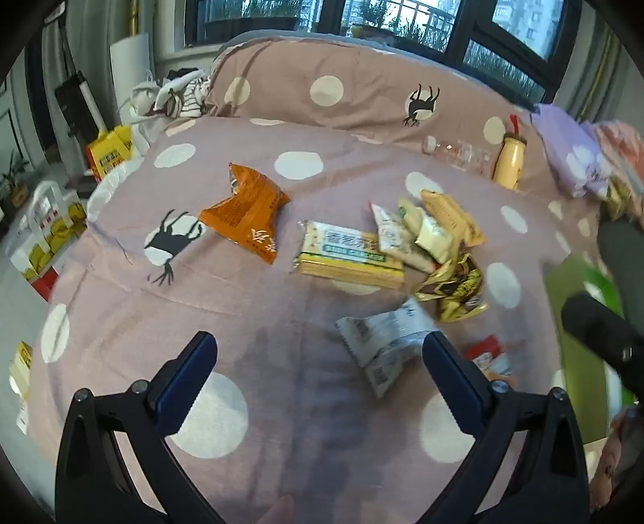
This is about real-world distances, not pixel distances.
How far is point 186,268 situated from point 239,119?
381mm

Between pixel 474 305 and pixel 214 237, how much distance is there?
272mm

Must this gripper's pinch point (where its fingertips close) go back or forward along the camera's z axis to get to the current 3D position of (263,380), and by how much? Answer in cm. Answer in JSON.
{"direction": "forward", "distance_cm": 3.9}

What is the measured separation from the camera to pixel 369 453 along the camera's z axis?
14.1cm

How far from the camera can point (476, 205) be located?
1.081 ft

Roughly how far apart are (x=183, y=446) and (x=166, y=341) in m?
0.091

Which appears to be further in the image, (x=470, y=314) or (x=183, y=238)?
(x=183, y=238)

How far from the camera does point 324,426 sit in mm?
153

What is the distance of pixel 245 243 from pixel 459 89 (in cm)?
54.7

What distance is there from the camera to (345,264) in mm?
223

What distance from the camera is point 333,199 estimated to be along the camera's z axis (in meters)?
0.293

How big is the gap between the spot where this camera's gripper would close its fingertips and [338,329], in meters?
0.075

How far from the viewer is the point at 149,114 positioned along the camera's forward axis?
0.361 m

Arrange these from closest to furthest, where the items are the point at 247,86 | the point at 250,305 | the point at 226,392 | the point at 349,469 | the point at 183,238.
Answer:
the point at 349,469 < the point at 226,392 < the point at 250,305 < the point at 183,238 < the point at 247,86

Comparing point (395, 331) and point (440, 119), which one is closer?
point (395, 331)

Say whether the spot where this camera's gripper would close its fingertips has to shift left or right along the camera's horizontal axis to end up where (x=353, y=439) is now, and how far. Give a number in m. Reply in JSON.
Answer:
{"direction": "right", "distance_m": 0.023}

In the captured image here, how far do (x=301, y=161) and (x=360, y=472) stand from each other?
369 millimetres

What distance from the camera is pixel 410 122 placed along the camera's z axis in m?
0.444

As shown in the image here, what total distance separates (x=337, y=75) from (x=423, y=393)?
54.2 centimetres

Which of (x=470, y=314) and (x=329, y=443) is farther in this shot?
(x=470, y=314)

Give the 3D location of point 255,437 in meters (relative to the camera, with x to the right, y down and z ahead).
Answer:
(-0.049, 0.126, 0.142)

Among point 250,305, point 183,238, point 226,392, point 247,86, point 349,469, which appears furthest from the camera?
point 247,86

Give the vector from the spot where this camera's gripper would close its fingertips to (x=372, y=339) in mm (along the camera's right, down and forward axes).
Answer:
(42, 29, 67)

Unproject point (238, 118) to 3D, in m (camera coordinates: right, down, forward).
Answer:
(-0.178, -0.306, 0.433)

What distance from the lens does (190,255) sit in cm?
22.2

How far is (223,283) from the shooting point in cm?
21.2

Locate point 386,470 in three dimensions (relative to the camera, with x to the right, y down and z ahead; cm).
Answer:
(4.7, 15.4, 13.1)
